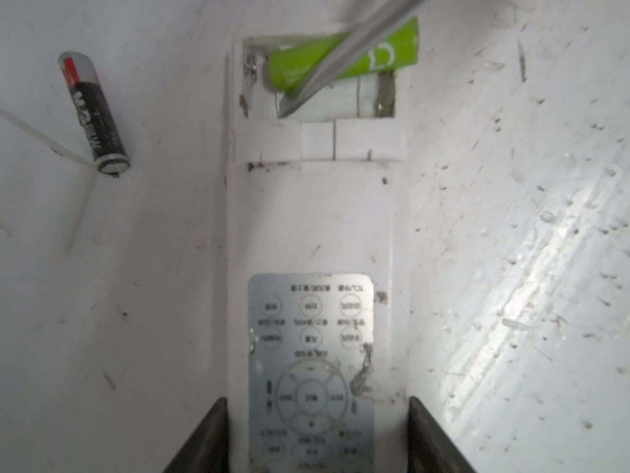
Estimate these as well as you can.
In image terms, to be aligned with the gripper, the black battery at (111, 161) must travel to the right.
To get the green battery at (393, 53) to the position of the black battery at (111, 161), move it in camera terms 9.7 cm left, 2.0 cm down and 2.6 cm forward.
